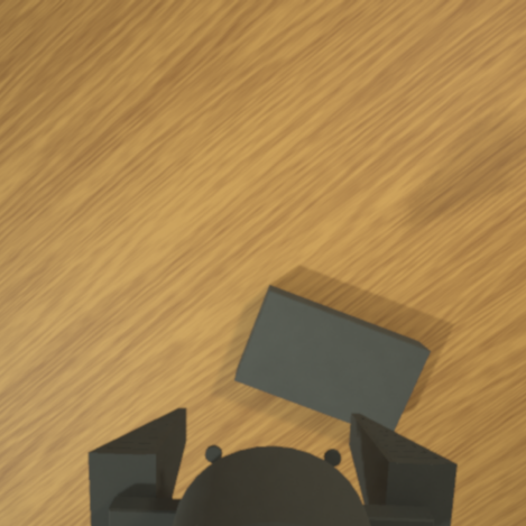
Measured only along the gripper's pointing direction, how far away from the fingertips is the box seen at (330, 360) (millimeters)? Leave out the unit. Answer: 107
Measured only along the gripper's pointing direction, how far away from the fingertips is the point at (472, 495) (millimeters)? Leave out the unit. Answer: 129
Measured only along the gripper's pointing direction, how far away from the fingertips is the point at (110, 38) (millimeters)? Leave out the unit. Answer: 136
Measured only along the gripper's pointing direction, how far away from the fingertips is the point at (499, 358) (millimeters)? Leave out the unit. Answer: 130
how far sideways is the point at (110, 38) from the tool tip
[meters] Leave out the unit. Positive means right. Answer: -0.109
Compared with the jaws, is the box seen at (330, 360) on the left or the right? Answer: right
